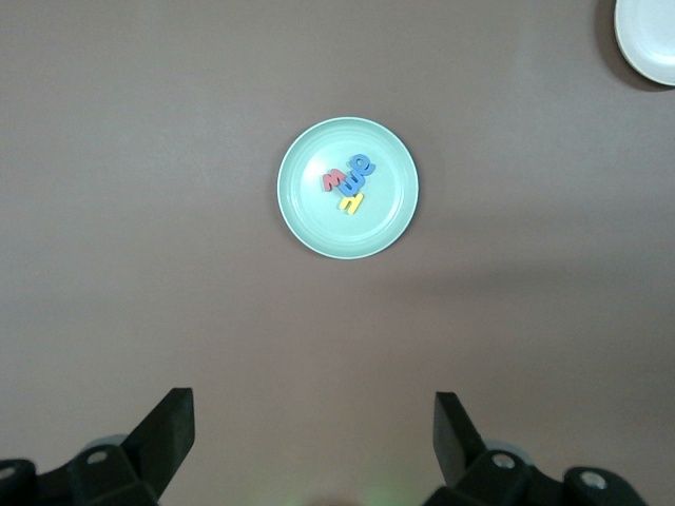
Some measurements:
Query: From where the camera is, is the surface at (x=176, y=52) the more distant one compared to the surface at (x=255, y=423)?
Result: nope
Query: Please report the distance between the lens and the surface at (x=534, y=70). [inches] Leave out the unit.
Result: 22.5
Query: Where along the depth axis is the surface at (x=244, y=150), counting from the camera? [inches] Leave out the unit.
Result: 23.4
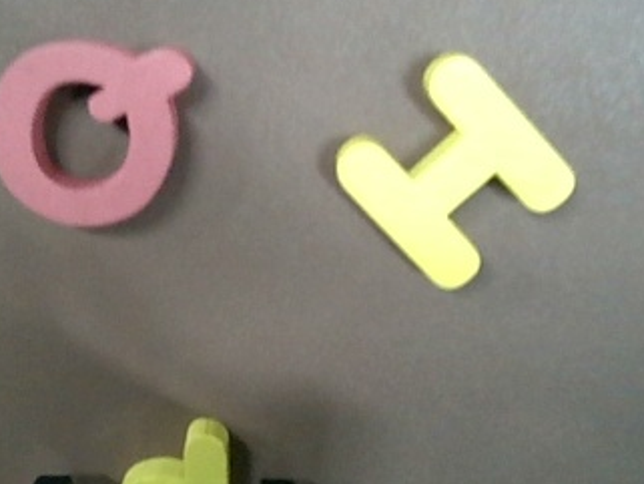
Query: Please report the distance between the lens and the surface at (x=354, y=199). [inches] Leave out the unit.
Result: 5.6
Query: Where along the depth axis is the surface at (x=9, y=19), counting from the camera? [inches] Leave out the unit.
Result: 5.1
